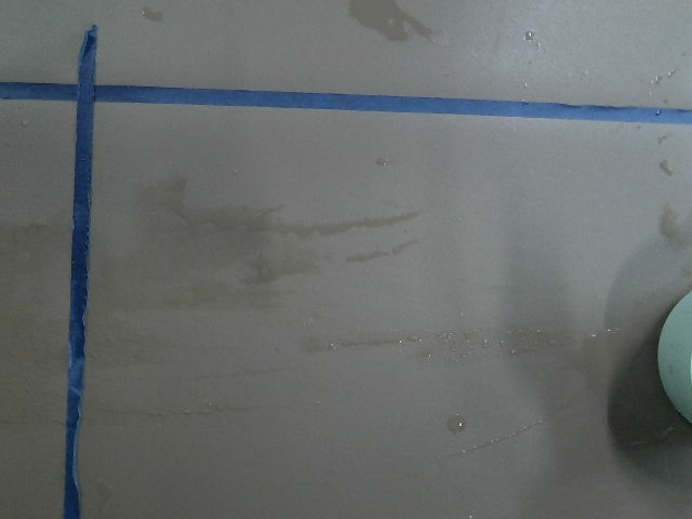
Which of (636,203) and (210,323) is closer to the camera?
(210,323)

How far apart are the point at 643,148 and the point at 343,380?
0.795 ft

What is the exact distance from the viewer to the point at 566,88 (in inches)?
12.61

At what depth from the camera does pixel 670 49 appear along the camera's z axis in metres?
0.326

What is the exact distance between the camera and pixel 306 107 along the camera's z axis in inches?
12.16

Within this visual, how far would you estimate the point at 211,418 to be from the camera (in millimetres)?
301

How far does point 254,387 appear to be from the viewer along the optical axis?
0.994 ft

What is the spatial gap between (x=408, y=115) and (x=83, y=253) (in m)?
0.213

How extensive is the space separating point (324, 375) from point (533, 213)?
6.50 inches

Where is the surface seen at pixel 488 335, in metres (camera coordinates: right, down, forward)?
(0.088, 0.046, 0.314)

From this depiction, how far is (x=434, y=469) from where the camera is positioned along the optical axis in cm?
31.0

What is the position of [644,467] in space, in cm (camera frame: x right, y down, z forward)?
(19.0, 13.1, 31.9)

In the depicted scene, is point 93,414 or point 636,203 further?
point 636,203

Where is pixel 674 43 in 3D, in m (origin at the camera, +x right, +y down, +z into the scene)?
(0.214, -0.143, 0.326)

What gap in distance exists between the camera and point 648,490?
0.319 meters

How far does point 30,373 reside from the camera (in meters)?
0.294

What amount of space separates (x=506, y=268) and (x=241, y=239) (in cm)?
16.5

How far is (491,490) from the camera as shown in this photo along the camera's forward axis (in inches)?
12.28

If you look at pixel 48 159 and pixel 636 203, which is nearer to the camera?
pixel 48 159

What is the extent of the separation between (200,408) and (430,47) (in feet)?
0.862

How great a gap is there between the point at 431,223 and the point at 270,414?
0.501ft
